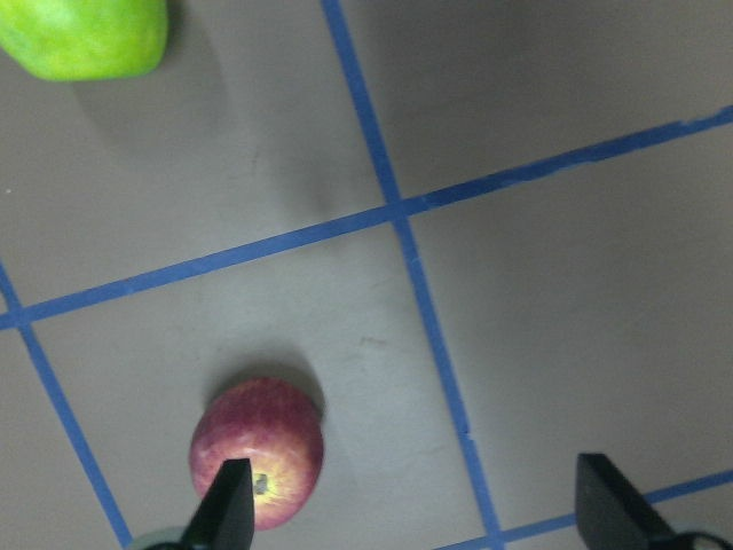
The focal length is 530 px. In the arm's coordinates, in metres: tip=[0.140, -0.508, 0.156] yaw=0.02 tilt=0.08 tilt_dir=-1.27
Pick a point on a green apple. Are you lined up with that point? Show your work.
Green apple: pixel (60, 39)
Going straight down, the gripper lands at: (385, 318)
Offset right in the image ≈ -0.140 m
Offset up in the image ≈ 0.147 m
Image right, in the arm's axes = (cos(yaw), sin(yaw)) = (cos(0.02), sin(0.02)) = (1.000, 0.020)
Image up, in the arm's axes = (-sin(yaw), cos(yaw)) = (-0.020, 1.000)
Move = offset right × image right + offset up × image up = -0.140 × (1.000, 0.020) + 0.147 × (-0.020, 1.000) = (-0.143, 0.144) m
Target = tip + move = (0.140, -0.508) + (-0.143, 0.144) = (-0.003, -0.364) m
Distance to move = √((-0.143)² + 0.144²) = 0.203 m
Lined up (within 0.02 m)? 0.203 ≥ 0.02, so no
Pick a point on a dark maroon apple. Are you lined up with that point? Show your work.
Dark maroon apple: pixel (263, 421)
Going straight down, the gripper lands at: (385, 318)
Offset right in the image ≈ -0.067 m
Offset up in the image ≈ -0.039 m
Image right, in the arm's axes = (cos(yaw), sin(yaw)) = (cos(0.02), sin(0.02)) = (1.000, 0.020)
Image up, in the arm's axes = (-sin(yaw), cos(yaw)) = (-0.020, 1.000)
Move = offset right × image right + offset up × image up = -0.067 × (1.000, 0.020) + (-0.039) × (-0.020, 1.000) = (-0.066, -0.040) m
Target = tip + move = (0.140, -0.508) + (-0.066, -0.040) = (0.074, -0.548) m
Distance to move = √((-0.066)² + (-0.040)²) = 0.077 m
Lined up (within 0.02 m)? 0.077 ≥ 0.02, so no
